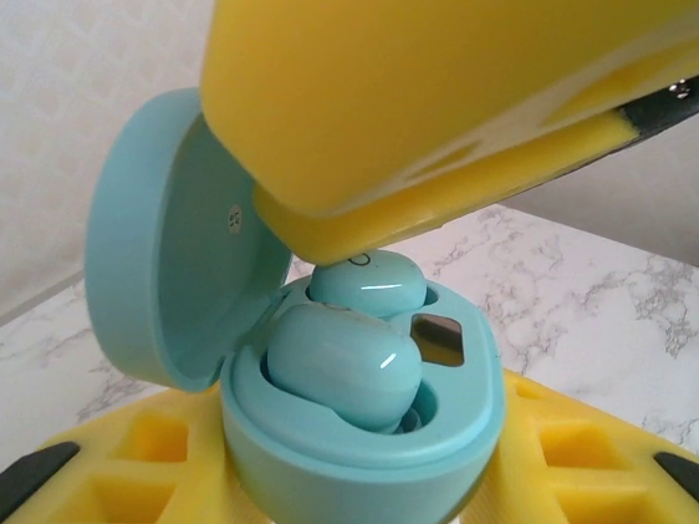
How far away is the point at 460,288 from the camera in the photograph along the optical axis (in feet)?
1.874

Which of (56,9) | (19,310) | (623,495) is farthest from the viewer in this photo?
(19,310)

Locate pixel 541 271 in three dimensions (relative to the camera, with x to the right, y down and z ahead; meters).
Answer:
(0.238, 0.012, 0.597)

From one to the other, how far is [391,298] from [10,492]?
0.198ft

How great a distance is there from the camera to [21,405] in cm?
44.2

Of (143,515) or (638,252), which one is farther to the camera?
(638,252)

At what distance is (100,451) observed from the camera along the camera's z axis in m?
0.063

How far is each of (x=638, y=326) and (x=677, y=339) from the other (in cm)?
3.8

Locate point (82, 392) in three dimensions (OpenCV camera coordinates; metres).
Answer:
(-0.245, 0.120, 0.453)

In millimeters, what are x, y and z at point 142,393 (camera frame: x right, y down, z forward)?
(-189, 120, 451)

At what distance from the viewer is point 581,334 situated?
0.514 m

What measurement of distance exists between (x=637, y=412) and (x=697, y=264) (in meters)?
0.352

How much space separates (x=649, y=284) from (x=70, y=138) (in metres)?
0.693

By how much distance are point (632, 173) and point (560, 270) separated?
19.8 centimetres

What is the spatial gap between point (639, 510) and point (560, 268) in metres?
0.589

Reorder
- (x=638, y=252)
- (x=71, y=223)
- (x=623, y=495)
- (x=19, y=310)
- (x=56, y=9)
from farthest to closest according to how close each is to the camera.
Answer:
(x=638, y=252) → (x=71, y=223) → (x=19, y=310) → (x=56, y=9) → (x=623, y=495)

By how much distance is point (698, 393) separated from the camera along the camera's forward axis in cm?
45.5

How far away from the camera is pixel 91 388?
17.94 inches

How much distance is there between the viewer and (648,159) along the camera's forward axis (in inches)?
25.20

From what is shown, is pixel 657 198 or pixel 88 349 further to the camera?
pixel 657 198

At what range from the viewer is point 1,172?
49.1 cm

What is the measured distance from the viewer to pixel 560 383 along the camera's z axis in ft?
1.524

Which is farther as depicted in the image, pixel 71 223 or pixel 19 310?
pixel 71 223
